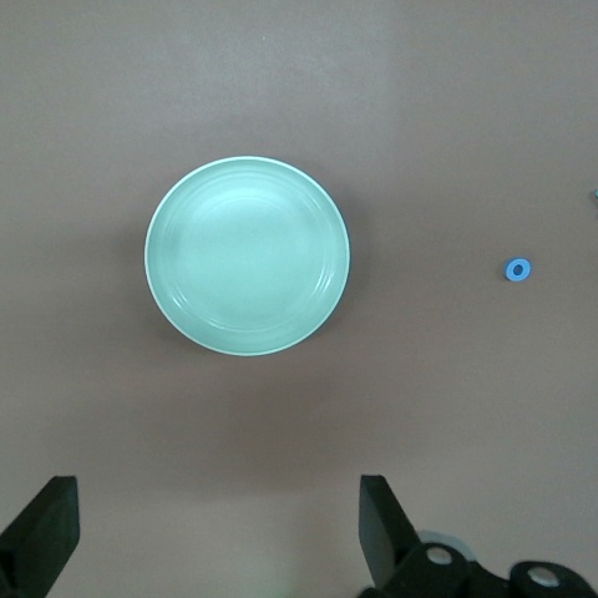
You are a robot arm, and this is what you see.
How far must the jaws travel forward to reach the level of the green plate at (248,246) in mm?
=> Approx. 333 millimeters.
If the end effector should aim straight at the green plate, what in-plane move is needed in mm?
=> 8 millimeters to the right, then 92 millimeters up.
